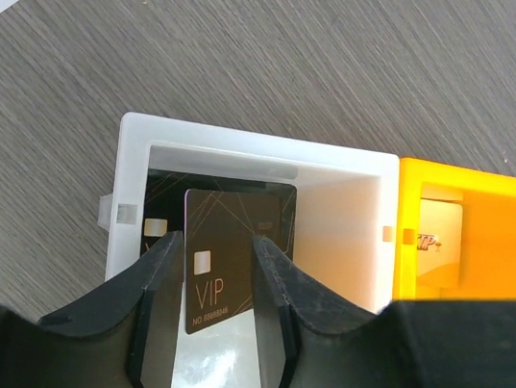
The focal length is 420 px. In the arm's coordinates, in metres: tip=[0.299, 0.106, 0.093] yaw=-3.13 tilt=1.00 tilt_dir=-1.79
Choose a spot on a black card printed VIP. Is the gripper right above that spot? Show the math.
Black card printed VIP: pixel (167, 183)
Going straight down, the gripper lands at: (203, 243)
Offset right in the image ≈ -0.008 m
Offset up in the image ≈ 0.026 m
Image right, in the arm's axes = (cos(yaw), sin(yaw)) = (cos(-3.13), sin(-3.13)) = (-1.000, -0.012)
Image up, in the arm's axes = (-sin(yaw), cos(yaw)) = (0.012, -1.000)
Move = offset right × image right + offset up × image up = -0.008 × (-1.000, -0.012) + 0.026 × (0.012, -1.000) = (0.008, -0.026) m
Target = tip + move = (0.299, 0.106) + (0.008, -0.026) = (0.307, 0.080) m
Length of the move = √(0.008² + (-0.026)²) = 0.027 m
Lined up (within 0.02 m)? 0.027 ≥ 0.02, so no
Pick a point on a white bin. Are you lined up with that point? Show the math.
White bin: pixel (343, 178)
Going straight down, the gripper lands at: (203, 243)
Offset right in the image ≈ 0.067 m
Offset up in the image ≈ 0.029 m
Image right, in the arm's axes = (cos(yaw), sin(yaw)) = (cos(-3.13), sin(-3.13)) = (-1.000, -0.012)
Image up, in the arm's axes = (-sin(yaw), cos(yaw)) = (0.012, -1.000)
Move = offset right × image right + offset up × image up = 0.067 × (-1.000, -0.012) + 0.029 × (0.012, -1.000) = (-0.067, -0.030) m
Target = tip + move = (0.299, 0.106) + (-0.067, -0.030) = (0.232, 0.076) m
Length of the move = √((-0.067)² + (-0.030)²) = 0.073 m
Lined up (within 0.02 m)? 0.073 ≥ 0.02, so no
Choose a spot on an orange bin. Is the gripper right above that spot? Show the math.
Orange bin: pixel (512, 216)
Going straight down, the gripper lands at: (203, 243)
Offset right in the image ≈ 0.190 m
Offset up in the image ≈ 0.014 m
Image right, in the arm's axes = (cos(yaw), sin(yaw)) = (cos(-3.13), sin(-3.13)) = (-1.000, -0.012)
Image up, in the arm's axes = (-sin(yaw), cos(yaw)) = (0.012, -1.000)
Move = offset right × image right + offset up × image up = 0.190 × (-1.000, -0.012) + 0.014 × (0.012, -1.000) = (-0.190, -0.016) m
Target = tip + move = (0.299, 0.106) + (-0.190, -0.016) = (0.109, 0.090) m
Length of the move = √((-0.190)² + (-0.016)²) = 0.191 m
Lined up (within 0.02 m)? 0.191 ≥ 0.02, so no
